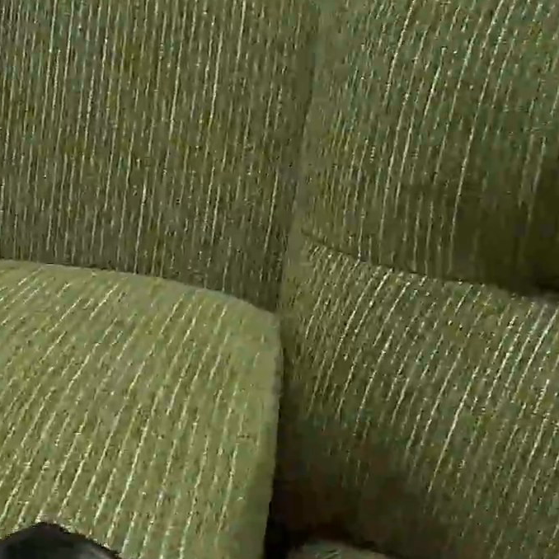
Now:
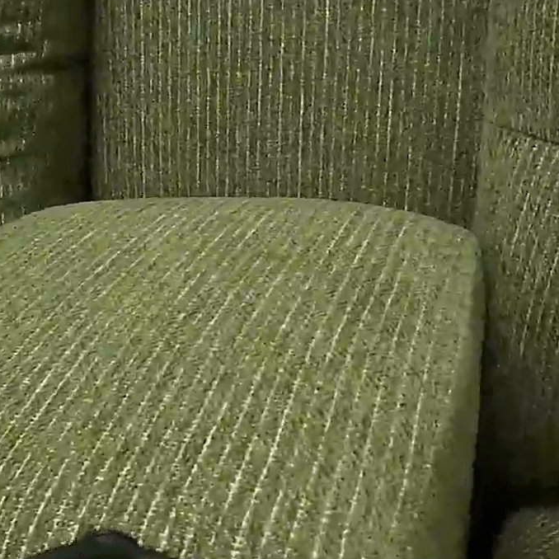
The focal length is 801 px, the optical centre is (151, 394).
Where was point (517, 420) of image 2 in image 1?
[303, 470]
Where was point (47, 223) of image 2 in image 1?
out of view
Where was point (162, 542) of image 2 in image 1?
hidden
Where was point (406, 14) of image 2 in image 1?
[235, 131]
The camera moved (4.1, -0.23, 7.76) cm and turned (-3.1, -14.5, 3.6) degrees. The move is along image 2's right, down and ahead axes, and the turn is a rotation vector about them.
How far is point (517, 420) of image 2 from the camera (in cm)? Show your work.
Same point in image 1: (303, 470)
Lens distortion: too large to triangulate
Depth ≈ 46.2 cm
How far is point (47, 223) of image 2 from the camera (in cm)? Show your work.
Same point in image 1: out of view, so can't triangulate
Depth ≈ 50.0 cm
